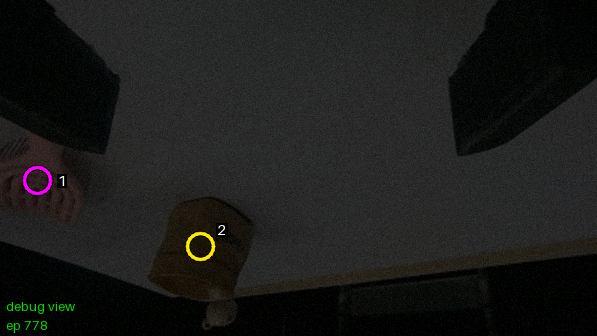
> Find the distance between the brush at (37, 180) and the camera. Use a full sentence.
The estimated depth of the brush at (37, 180) from the camera is 27.5cm.
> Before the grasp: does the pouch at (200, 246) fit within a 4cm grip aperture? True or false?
false
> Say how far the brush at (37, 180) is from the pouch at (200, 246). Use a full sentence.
The estimated distance from the pouch at (200, 246) to the brush at (37, 180) is 14.1cm.
